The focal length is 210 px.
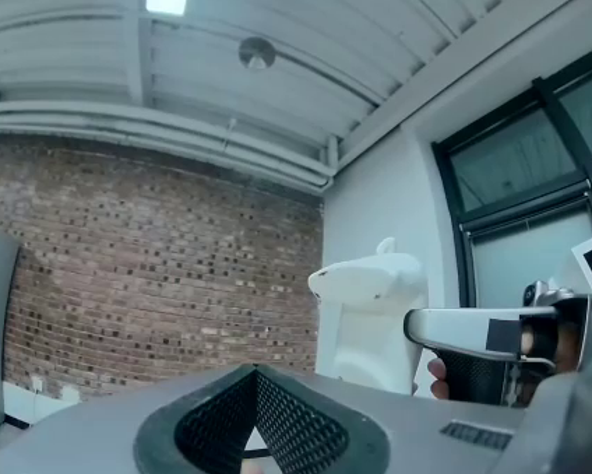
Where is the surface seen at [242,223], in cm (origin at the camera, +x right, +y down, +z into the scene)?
(-45.4, -12.5, 176.0)

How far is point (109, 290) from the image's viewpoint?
3.534 feet

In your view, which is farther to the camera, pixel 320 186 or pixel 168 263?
pixel 320 186

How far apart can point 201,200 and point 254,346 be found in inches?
50.27

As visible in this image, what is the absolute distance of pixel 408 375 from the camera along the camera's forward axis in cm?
13.3

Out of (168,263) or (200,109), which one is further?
(200,109)

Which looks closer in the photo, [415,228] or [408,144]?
[415,228]

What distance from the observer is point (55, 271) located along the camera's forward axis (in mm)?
881

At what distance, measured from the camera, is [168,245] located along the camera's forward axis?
4.563 feet

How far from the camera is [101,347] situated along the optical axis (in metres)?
0.929

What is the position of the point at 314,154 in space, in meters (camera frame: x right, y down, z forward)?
(0.205, -0.834, 2.125)

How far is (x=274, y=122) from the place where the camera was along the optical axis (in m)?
1.791

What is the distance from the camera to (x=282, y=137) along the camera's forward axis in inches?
77.74

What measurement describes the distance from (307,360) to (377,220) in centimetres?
131.1

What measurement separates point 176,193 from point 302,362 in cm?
181.3

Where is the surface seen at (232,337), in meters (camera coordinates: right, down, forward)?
(-0.468, 0.772, 1.443)

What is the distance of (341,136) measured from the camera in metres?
1.952

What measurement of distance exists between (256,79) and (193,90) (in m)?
0.514

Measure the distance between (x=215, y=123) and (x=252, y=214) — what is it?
0.924 metres

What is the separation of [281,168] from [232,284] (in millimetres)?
1054

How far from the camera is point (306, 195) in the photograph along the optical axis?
2228 mm
